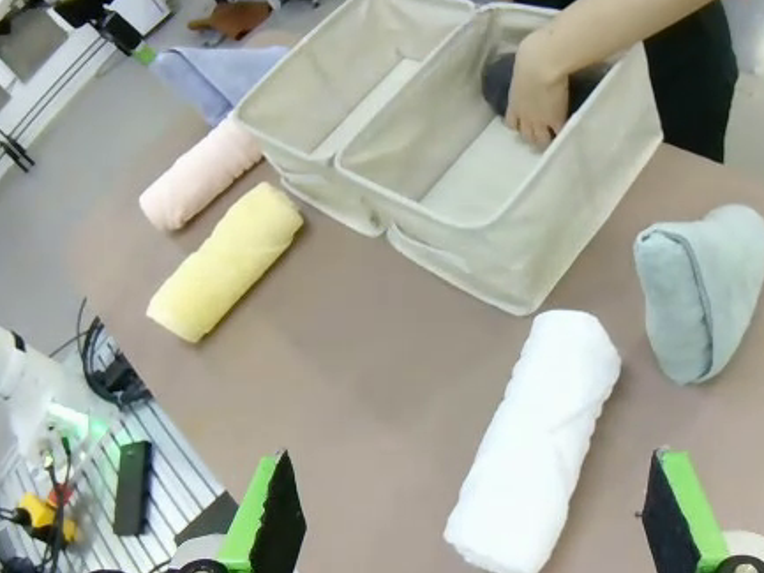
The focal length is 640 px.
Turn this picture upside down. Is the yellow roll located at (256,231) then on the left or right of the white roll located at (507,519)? right
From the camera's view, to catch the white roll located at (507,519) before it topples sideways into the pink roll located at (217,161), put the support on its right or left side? left
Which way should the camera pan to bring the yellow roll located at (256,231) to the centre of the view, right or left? left
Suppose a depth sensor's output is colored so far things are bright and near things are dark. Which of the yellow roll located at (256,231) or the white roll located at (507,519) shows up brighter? the yellow roll
